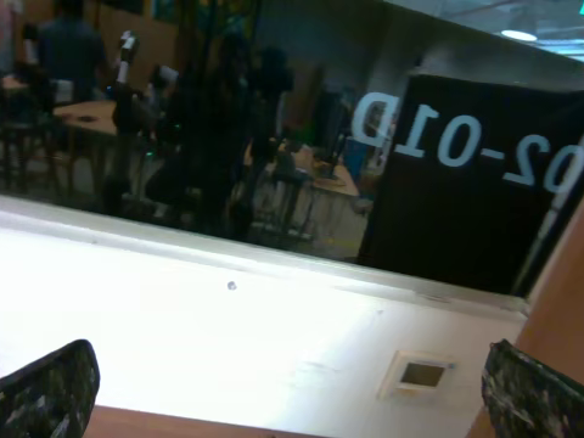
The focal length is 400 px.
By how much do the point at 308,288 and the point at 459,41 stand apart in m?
0.472

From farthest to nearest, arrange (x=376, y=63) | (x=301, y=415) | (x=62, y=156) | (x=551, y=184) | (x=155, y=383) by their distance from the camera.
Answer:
1. (x=301, y=415)
2. (x=155, y=383)
3. (x=551, y=184)
4. (x=62, y=156)
5. (x=376, y=63)

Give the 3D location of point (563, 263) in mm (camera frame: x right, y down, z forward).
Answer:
(497, 81, 715)

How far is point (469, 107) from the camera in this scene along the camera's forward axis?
65.0cm

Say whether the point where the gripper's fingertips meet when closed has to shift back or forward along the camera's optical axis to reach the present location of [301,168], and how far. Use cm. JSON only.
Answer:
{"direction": "forward", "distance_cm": 58.4}

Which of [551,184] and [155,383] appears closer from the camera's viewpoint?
[551,184]

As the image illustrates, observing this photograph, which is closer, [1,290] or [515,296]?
[1,290]

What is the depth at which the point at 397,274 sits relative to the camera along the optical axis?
0.757 meters

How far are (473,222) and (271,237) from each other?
375 mm

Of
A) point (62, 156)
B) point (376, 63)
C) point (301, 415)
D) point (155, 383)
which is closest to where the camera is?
point (376, 63)

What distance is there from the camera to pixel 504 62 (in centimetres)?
62.5

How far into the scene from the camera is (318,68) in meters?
0.619

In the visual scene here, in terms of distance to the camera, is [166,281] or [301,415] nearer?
[166,281]

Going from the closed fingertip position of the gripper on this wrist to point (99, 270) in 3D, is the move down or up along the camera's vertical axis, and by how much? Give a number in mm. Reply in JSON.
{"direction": "down", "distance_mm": 53}

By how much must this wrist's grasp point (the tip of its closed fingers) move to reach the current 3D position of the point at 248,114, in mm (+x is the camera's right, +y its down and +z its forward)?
(-70, -204, 548)

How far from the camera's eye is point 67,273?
66.9 cm

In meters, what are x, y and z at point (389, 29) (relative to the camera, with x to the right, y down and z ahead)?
(0.150, -0.290, 0.601)

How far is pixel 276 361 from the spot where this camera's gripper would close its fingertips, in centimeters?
71.3

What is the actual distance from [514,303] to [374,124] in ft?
1.527

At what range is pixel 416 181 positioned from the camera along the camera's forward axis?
2.281 ft

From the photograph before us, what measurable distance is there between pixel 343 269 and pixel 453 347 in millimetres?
277

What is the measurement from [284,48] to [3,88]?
448mm

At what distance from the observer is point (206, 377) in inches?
30.38

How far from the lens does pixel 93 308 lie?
69.8 cm

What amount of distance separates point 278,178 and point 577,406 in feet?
2.072

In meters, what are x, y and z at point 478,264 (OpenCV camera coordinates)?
(0.363, 0.089, 0.764)

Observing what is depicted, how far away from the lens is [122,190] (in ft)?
2.246
